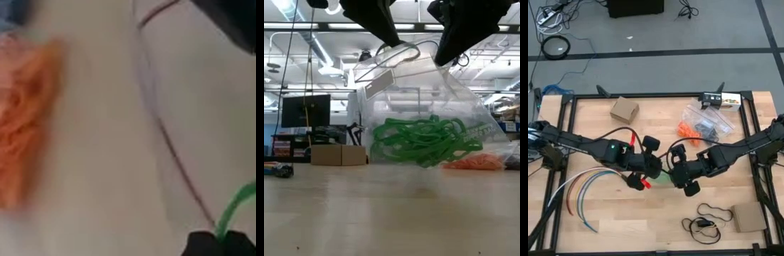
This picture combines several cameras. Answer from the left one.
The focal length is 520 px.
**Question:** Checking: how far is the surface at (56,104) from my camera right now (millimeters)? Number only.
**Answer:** 380

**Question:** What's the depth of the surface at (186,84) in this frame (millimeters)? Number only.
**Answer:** 324

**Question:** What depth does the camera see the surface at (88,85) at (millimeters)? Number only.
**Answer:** 366

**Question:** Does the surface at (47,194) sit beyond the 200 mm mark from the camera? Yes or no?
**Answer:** yes

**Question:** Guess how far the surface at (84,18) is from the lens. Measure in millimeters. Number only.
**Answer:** 378

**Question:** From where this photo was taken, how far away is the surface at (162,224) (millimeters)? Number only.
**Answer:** 319

